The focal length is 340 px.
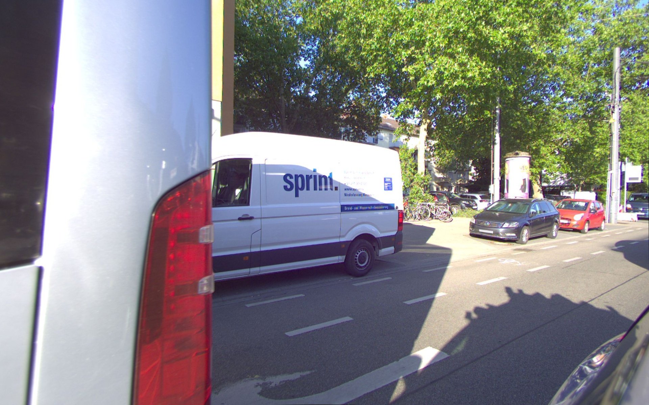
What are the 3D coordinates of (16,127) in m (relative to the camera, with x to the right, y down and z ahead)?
(-10.70, -2.43, 11.83)

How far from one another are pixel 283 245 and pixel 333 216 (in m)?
1.09

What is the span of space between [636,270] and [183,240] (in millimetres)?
8855

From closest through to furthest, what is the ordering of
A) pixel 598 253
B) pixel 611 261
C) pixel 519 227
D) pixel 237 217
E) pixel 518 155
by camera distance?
pixel 237 217 < pixel 611 261 < pixel 598 253 < pixel 519 227 < pixel 518 155

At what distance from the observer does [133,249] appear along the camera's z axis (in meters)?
4.29

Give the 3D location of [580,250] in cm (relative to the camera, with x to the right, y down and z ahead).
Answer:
(741, 144, 954)

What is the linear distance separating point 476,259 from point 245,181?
6.02 m

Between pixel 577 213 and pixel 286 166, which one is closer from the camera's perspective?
pixel 286 166

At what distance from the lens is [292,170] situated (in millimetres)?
5626

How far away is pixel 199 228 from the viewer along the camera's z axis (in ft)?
15.5

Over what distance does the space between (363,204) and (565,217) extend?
43.3 ft

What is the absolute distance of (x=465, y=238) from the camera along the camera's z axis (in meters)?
11.4

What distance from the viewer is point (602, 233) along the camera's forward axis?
47.1ft

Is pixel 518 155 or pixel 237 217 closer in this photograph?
pixel 237 217

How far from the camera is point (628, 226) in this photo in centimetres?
1749

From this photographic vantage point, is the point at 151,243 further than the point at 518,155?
No

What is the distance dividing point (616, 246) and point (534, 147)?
1867 centimetres

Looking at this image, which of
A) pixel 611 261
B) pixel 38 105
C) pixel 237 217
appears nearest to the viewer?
pixel 237 217

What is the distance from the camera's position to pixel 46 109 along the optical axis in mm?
7447

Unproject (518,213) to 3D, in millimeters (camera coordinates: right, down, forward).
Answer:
(6706, 491, 11337)

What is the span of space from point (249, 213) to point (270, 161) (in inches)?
34.7

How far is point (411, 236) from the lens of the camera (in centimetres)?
1112

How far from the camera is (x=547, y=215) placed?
39.7 feet
